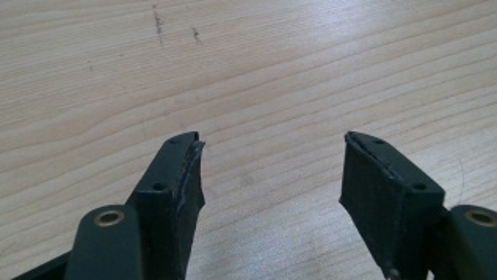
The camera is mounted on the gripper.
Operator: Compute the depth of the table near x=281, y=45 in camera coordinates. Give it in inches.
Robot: Around 7.7 in.
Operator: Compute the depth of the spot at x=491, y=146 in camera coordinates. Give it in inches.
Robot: Around 6.1 in.
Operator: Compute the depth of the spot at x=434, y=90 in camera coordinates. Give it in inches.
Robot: Around 6.8 in.
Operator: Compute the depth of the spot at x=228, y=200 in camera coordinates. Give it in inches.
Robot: Around 5.7 in.
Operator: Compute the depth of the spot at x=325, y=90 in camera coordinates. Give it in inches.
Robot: Around 6.9 in.
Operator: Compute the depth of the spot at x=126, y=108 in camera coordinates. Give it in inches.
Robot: Around 6.9 in.
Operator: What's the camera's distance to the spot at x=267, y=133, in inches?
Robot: 6.4 in from the camera.
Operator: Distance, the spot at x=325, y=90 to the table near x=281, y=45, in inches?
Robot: Straight line: 1.6 in.
